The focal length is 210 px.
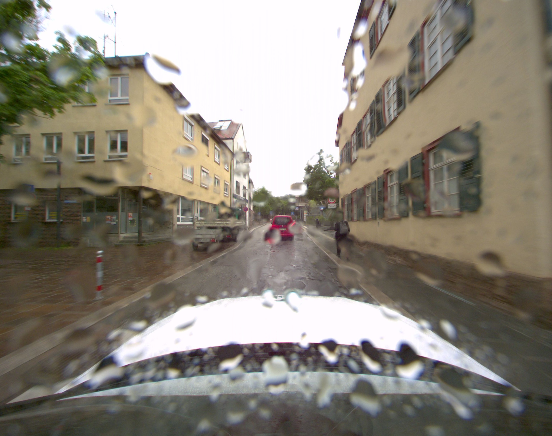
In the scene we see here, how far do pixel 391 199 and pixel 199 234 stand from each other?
783 cm

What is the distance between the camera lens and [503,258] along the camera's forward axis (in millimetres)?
3154

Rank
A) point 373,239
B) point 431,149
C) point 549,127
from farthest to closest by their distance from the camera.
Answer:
point 373,239
point 431,149
point 549,127

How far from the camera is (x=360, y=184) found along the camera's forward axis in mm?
9854

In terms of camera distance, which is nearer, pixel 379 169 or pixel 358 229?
pixel 379 169

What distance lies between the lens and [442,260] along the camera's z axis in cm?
435

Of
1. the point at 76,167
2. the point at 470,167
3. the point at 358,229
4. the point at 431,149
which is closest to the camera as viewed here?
the point at 470,167

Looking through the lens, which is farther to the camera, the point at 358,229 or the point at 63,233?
the point at 63,233

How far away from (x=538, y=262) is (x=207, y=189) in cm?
2095

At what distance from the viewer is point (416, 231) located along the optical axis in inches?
212

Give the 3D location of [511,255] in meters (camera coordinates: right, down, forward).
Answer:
(3.42, 0.56, 3.05)

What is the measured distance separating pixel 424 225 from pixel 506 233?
1928mm

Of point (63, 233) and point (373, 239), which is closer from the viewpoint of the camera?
point (373, 239)

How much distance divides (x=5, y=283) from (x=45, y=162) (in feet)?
37.8

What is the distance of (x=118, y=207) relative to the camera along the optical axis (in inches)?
590

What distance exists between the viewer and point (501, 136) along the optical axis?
319 centimetres

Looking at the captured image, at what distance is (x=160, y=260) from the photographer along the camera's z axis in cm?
754

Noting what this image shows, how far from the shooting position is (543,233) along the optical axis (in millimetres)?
2819

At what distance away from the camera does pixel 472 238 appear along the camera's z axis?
3.72 metres

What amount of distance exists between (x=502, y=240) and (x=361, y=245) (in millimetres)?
6478

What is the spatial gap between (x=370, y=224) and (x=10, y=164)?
12.6 meters

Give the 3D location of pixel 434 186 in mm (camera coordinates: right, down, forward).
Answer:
(3692, -724, 4937)

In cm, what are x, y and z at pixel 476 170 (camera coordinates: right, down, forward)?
(345, -80, 362)
